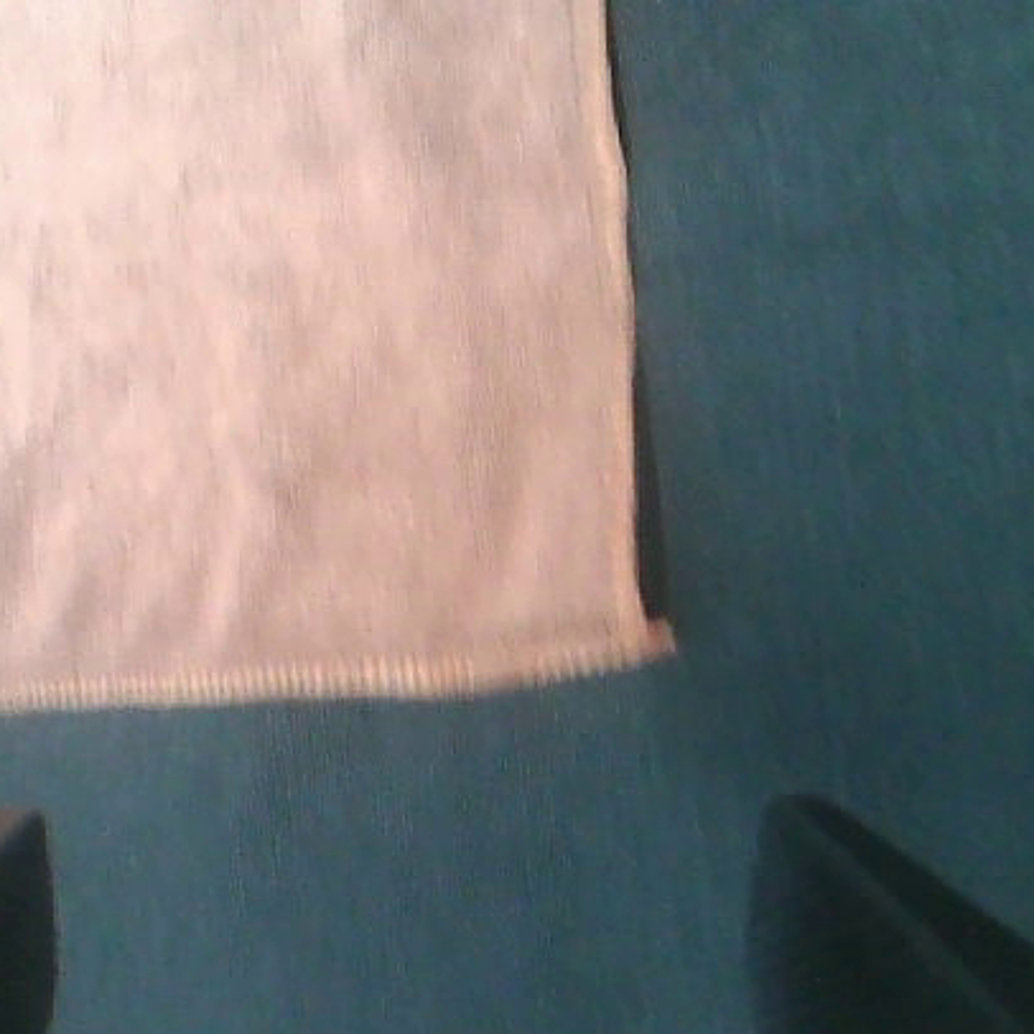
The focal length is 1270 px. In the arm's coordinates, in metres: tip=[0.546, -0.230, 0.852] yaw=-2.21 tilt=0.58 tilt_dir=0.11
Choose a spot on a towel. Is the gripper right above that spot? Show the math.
Towel: pixel (87, 332)
Going straight down, the gripper lands at: (630, 776)
Gap right in the image ~ -0.114 m
Gap up in the image ~ 0.087 m
Image right, in the arm's axes = (cos(yaw), sin(yaw)) = (cos(-2.21), sin(-2.21)) = (-0.597, -0.803)
Image up, in the arm's axes = (-sin(yaw), cos(yaw)) = (0.803, -0.597)
Move = gap right * image right + gap up * image up = -0.114 * (-0.597, -0.803) + 0.087 * (0.803, -0.597) = (0.138, 0.040) m
Target = tip + move = (0.546, -0.230) + (0.138, 0.040) = (0.684, -0.190) m
Length of the move = sqrt(0.138**2 + 0.040**2) = 0.144 m
Lined up (within 0.02 m)? 0.144 >= 0.02, so no
